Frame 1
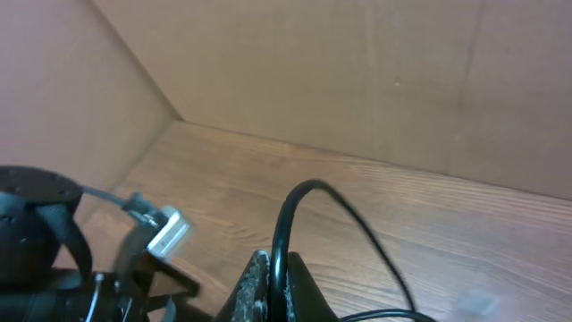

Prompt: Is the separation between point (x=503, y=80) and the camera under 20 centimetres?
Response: No.

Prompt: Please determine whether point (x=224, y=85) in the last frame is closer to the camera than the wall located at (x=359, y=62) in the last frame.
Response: No.

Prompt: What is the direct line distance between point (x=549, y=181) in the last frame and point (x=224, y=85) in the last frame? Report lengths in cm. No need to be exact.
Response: 68 centimetres.

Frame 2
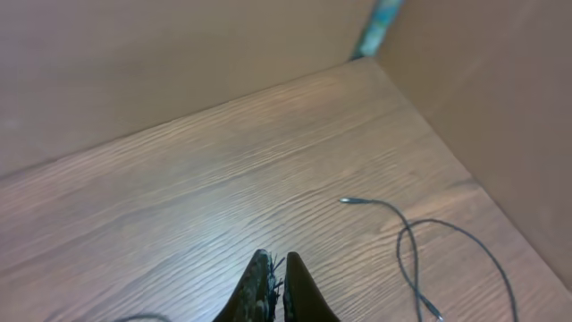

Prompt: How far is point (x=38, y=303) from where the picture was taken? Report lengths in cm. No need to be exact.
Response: 42 centimetres.

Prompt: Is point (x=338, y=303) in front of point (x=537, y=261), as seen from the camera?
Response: Yes.

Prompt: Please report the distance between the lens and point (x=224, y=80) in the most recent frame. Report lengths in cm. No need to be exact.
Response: 57 centimetres.

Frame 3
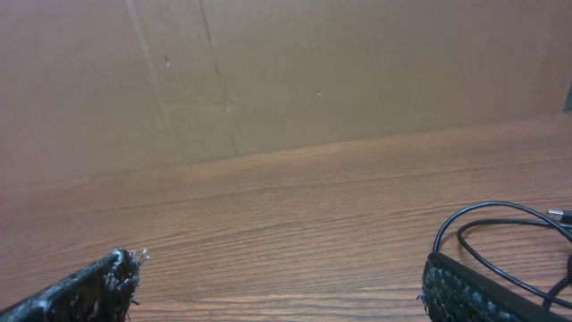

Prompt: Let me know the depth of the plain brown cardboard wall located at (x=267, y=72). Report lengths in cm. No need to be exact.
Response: 58 centimetres.

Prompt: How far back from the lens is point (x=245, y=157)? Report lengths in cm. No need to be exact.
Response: 64 centimetres.

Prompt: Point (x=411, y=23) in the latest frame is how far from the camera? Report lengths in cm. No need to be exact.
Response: 52 centimetres.

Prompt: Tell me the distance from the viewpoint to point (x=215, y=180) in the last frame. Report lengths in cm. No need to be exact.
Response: 57 centimetres.

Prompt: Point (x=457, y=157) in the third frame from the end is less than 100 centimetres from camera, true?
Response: Yes.

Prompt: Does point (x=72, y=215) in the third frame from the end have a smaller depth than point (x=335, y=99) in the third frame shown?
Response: Yes.

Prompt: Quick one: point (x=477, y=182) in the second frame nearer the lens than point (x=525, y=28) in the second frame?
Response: No.

